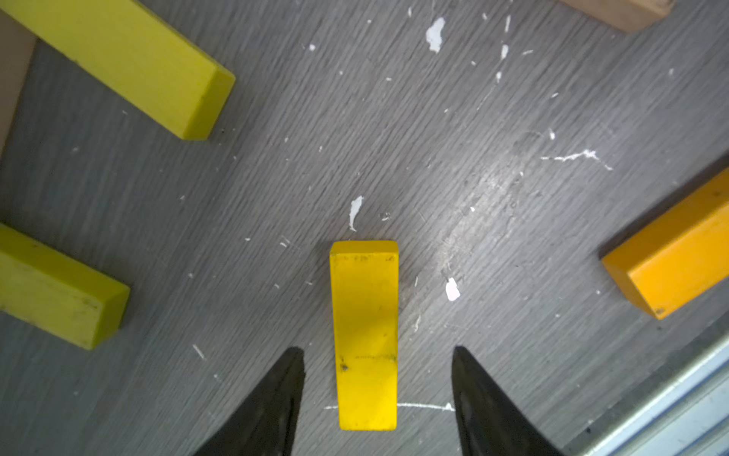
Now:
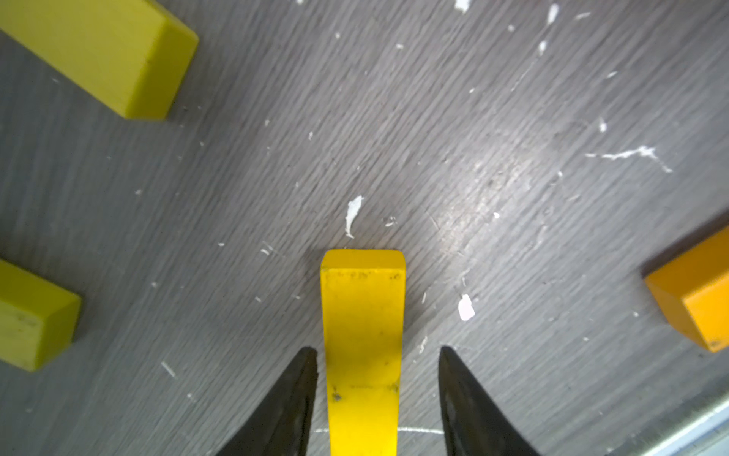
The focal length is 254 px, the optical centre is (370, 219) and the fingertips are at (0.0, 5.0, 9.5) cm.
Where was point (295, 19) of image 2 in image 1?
[309, 62]
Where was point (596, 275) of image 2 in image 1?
[560, 258]
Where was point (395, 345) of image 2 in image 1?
[392, 319]
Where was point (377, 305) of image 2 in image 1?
[376, 283]
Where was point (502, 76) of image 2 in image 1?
[469, 99]
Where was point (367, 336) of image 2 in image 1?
[368, 311]
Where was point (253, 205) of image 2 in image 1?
[274, 206]
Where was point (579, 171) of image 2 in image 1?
[537, 171]
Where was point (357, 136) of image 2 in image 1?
[357, 148]
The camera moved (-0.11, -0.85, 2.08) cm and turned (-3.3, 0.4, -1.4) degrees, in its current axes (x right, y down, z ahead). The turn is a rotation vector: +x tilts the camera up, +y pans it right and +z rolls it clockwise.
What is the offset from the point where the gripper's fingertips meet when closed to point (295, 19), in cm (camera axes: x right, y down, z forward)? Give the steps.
In image 1: (309, 62)
Lens distortion: small
With the camera's turn undone = (309, 62) rotated by (3.3, -0.4, 1.4) degrees = (309, 39)
Shift in y = 39 - 19 = 20 px
Pixels from centre = 39 - 219 = -180 px
Depth = (focal length * move down - pixels from centre * move ahead) / shift = (254 * (-0.85) - (-180) * 2.08) / 20 = (-215.9 - (-374.4)) / 20 = 158.5 / 20 = 7.9 cm
Right of the camera ~ -2.3 cm
Down from the camera ~ -5.8 cm
Offset = (right, down, depth) - fingertips = (-2.3, -5.8, 7.9) - (0.0, 5.0, 9.5) = (-2.3, -10.8, -1.6) cm
Would the fingertips close on that exact spot? no
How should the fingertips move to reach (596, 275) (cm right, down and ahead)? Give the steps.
In image 1: (560, 258)
Lens distortion: small
With the camera's turn undone = (560, 258) rotated by (3.3, -0.4, 1.4) degrees = (555, 248)
Shift in x = 555 - 596 = -41 px
Pixels from centre = 555 - 370 = 185 px
Depth = (focal length * move right - pixels from centre * move ahead) / shift = (254 * (-0.11) - 185 * 2.08) / (-41) = (-27.94 - 384.8) / (-41) = -412.74 / (-41) = 10.1 cm
Right of the camera = (x - centre x) * depth / focal length = (596 - 370) * 10.1 / 254 = 9.0 cm
Down from the camera = (y - centre y) * depth / focal length = (275 - 219) * 10.1 / 254 = 2.2 cm
Offset = (right, down, depth) - fingertips = (9.0, 2.2, 10.1) - (0.0, 5.0, 9.5) = (9.0, -2.8, 0.6) cm
Would the fingertips close on that exact spot? no
